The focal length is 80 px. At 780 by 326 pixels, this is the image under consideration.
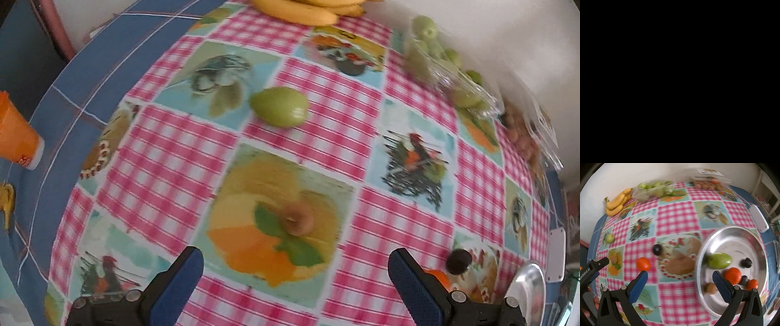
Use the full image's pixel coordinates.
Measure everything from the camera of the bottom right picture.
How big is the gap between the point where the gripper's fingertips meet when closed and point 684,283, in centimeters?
5.3

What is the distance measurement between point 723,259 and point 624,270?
27.1 cm

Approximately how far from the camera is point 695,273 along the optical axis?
0.447 ft

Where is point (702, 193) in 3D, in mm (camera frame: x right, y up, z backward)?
(88, 217, -237)

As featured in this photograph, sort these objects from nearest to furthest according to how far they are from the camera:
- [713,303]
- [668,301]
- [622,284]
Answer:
[713,303] → [668,301] → [622,284]

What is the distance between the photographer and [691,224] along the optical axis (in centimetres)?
20.2

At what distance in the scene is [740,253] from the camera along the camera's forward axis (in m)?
0.16

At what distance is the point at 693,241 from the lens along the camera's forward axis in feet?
0.61

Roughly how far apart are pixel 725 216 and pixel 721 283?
0.707 ft

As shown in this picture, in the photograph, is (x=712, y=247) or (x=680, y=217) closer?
(x=712, y=247)

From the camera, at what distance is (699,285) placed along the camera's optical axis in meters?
0.13

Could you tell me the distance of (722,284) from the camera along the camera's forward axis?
7.4cm

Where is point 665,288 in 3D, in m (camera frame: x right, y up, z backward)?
(-0.034, -0.093, -0.163)

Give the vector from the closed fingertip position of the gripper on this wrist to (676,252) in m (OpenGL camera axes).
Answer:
(-0.010, 0.029, -0.056)

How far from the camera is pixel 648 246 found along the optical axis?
0.20 metres

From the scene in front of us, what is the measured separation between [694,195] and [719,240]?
194 mm

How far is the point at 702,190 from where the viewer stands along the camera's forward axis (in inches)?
9.85

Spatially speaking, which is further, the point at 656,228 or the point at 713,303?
the point at 656,228

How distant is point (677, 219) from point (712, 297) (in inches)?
8.95

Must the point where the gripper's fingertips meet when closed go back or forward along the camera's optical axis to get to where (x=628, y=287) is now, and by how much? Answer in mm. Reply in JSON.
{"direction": "back", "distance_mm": 68}

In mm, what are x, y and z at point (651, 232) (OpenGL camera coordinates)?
(-82, 49, -211)

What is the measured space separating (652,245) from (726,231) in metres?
0.20

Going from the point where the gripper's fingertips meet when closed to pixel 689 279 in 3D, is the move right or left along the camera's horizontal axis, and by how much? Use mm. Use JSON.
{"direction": "right", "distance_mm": 22}

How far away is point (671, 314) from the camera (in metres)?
0.14

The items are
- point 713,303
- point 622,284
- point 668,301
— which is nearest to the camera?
point 713,303

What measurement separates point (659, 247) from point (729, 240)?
0.580 ft

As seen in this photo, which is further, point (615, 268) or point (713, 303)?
point (615, 268)
